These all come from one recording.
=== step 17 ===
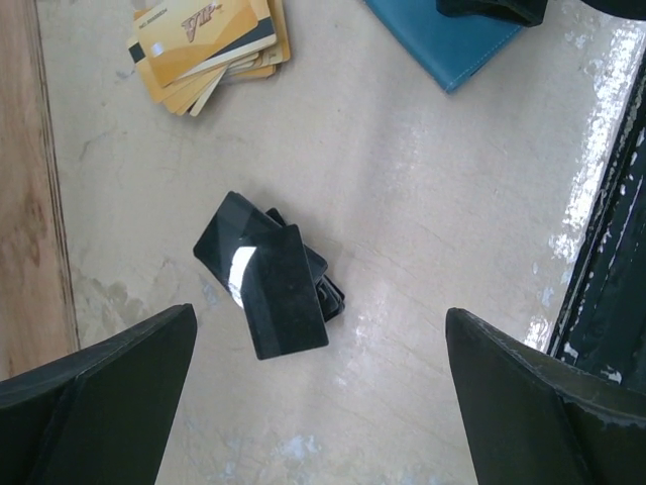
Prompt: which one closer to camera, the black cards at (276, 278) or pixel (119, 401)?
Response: pixel (119, 401)

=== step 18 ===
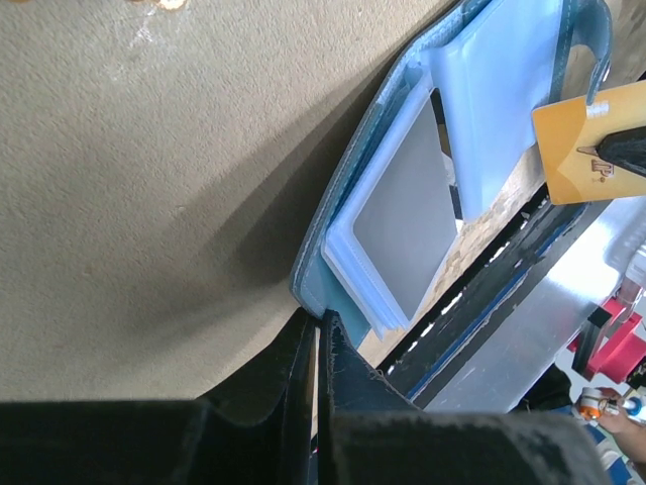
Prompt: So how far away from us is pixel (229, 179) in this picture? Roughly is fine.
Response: 118 millimetres

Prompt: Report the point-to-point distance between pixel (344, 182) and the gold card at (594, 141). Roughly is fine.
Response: 153 millimetres

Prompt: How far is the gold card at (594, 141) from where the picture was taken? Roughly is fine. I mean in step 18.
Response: 202 millimetres

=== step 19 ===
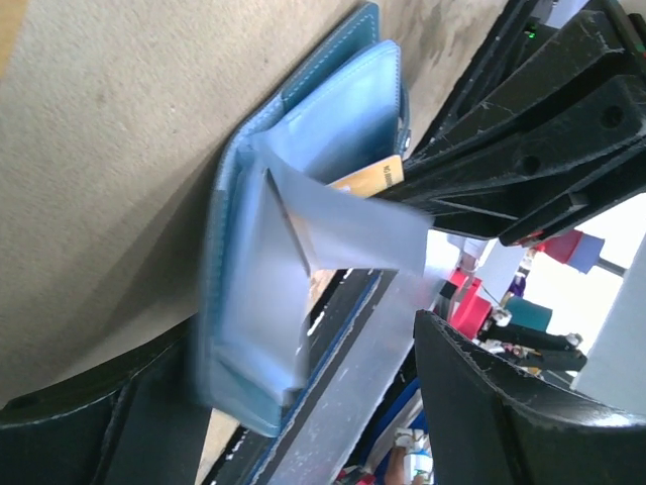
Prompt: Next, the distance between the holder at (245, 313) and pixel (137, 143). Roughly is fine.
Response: 54 millimetres

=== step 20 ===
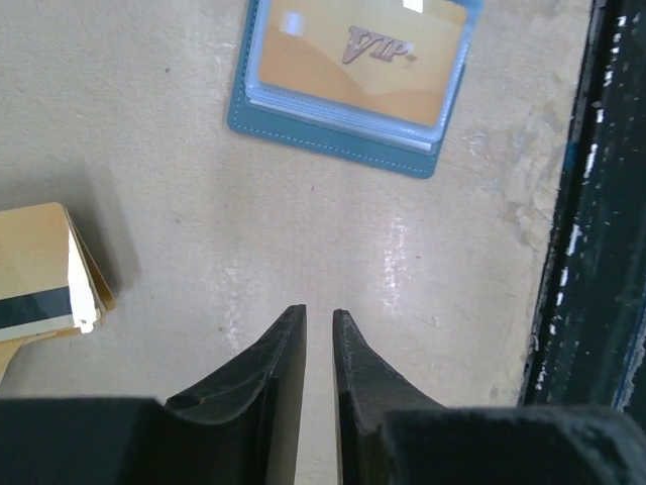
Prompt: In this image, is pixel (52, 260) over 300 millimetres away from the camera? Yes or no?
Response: no

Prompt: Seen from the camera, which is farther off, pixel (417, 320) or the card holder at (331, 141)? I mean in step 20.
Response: pixel (417, 320)

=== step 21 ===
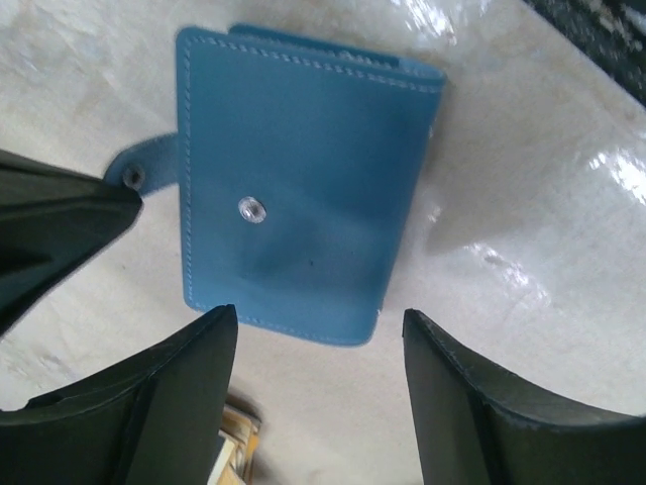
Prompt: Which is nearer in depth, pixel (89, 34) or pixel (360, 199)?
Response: pixel (360, 199)

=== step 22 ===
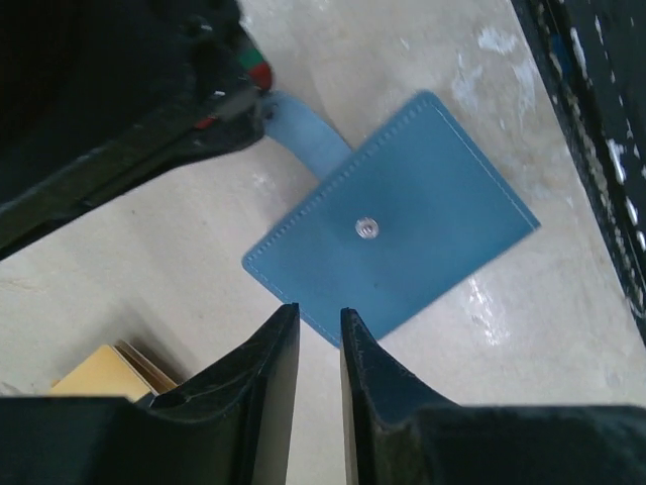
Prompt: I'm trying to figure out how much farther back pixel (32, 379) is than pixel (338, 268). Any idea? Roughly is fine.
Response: 117 millimetres

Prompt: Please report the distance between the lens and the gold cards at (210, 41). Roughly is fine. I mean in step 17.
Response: 309 millimetres

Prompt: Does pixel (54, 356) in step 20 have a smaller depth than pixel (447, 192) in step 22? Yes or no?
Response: no

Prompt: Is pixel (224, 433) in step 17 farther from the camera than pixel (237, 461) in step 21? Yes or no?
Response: yes

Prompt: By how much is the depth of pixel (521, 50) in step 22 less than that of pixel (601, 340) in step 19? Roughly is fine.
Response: 2340 millimetres

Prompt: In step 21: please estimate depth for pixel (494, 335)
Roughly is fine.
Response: 172 millimetres

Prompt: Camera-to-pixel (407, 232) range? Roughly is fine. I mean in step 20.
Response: 232 millimetres

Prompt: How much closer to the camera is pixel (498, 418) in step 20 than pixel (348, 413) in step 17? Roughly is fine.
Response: 290 millimetres

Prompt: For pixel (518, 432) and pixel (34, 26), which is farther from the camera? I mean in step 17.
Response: pixel (34, 26)

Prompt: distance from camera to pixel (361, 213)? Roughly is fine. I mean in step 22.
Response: 173 millimetres

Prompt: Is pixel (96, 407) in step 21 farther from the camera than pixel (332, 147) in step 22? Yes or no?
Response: no

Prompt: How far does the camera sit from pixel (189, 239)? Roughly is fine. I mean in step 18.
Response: 121 millimetres

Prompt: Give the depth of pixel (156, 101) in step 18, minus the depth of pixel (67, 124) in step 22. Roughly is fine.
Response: 21 millimetres

